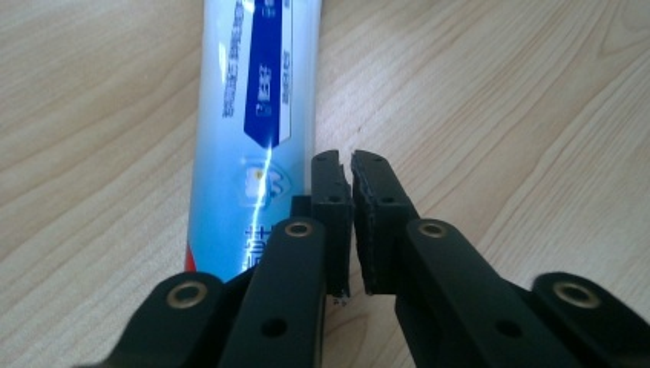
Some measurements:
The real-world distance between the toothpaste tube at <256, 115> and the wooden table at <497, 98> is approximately 11.4 cm.
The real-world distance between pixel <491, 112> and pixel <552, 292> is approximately 11.5 cm.
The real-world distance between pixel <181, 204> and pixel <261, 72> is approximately 5.7 cm.
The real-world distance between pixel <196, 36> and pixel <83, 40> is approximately 4.7 cm.
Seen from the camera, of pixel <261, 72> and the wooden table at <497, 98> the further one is the wooden table at <497, 98>.
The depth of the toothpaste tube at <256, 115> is 11.0 cm.
